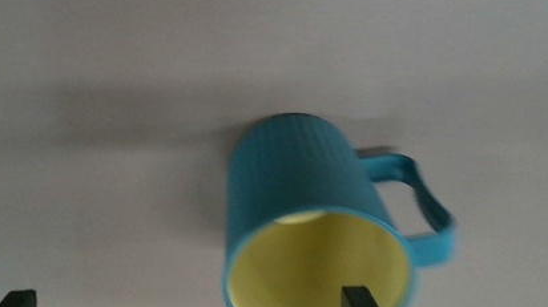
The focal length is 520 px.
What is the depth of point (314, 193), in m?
0.21
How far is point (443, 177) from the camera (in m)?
0.30
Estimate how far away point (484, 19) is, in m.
0.27
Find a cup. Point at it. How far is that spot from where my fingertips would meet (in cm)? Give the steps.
Where the fingertips would meet: at (190, 297), depth: about 16.4 cm
Cup: at (310, 227), depth: about 30.2 cm
Ahead = object depth - fingertip depth = 30.2 - 16.4 = 13.8 cm
Right of the fingertips: about 6.1 cm
Down from the fingertips: about 1.0 cm
Total distance = sqrt(ahead^2 + right^2 + down^2) = sqrt(13.8^2 + 6.1^2 + 1.0^2) = 15.1 cm
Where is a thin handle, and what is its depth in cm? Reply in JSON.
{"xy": [431, 247], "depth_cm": 23.1}
